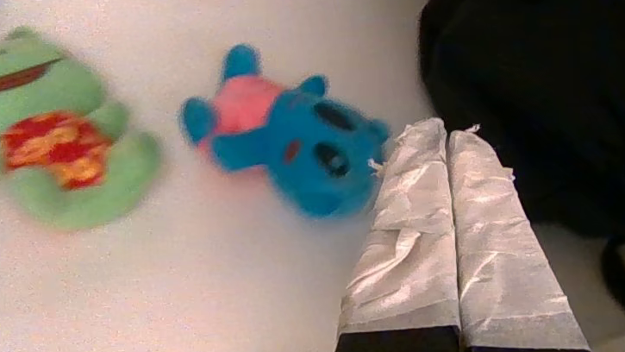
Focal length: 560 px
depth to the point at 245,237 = 47.6 centimetres
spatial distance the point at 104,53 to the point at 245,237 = 25.6 centimetres
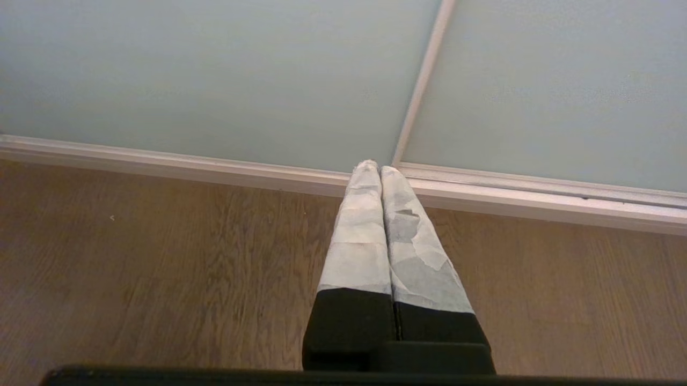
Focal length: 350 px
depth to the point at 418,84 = 46.6 centimetres
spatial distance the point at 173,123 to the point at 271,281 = 34.3 centimetres
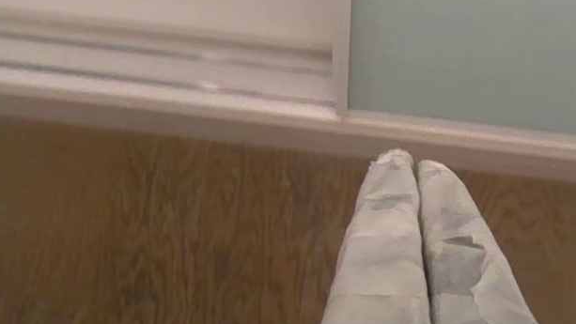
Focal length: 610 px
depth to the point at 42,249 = 71.7 centimetres
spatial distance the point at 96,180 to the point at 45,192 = 5.9 centimetres
